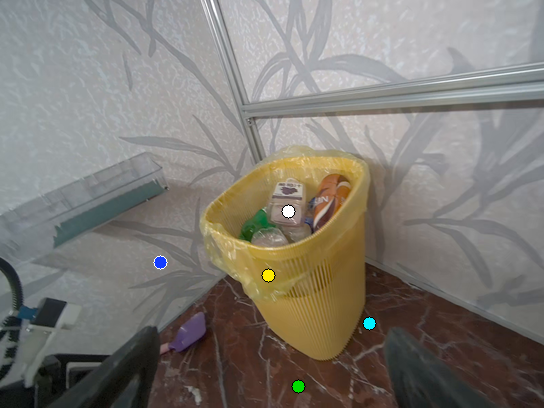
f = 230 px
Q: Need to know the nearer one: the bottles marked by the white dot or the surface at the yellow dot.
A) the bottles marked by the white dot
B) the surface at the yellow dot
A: B
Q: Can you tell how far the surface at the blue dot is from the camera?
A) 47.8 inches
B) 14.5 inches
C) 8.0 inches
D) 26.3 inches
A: D
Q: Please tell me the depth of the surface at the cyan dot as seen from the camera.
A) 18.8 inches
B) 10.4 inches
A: A
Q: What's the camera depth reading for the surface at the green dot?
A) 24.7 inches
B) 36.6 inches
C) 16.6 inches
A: C
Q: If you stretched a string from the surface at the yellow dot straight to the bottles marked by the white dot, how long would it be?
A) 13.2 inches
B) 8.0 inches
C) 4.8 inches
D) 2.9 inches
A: C
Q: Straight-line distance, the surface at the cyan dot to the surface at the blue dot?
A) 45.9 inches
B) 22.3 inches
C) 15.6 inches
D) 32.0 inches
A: B
